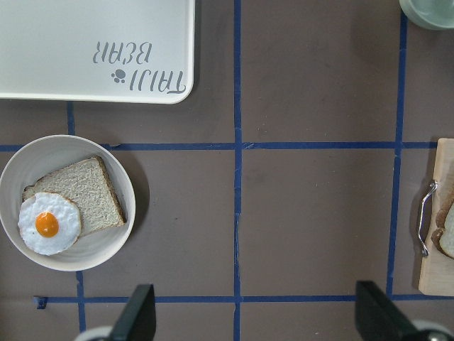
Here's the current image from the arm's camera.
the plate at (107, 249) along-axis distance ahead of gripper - 32.5 centimeters.
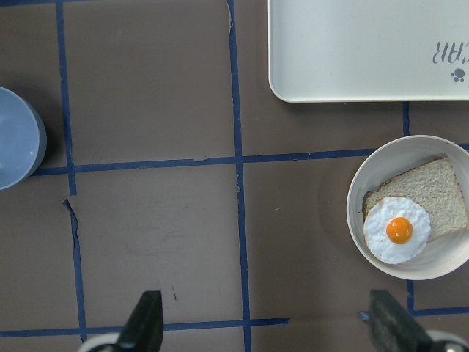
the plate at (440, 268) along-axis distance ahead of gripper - 30.8 centimeters.
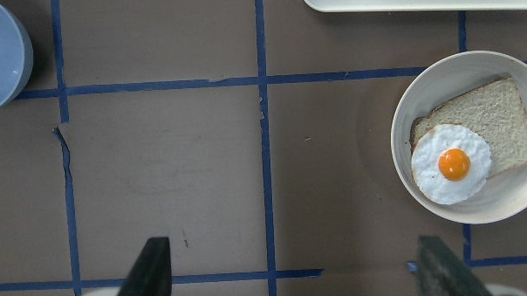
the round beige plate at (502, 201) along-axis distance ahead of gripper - 31.2 centimeters.
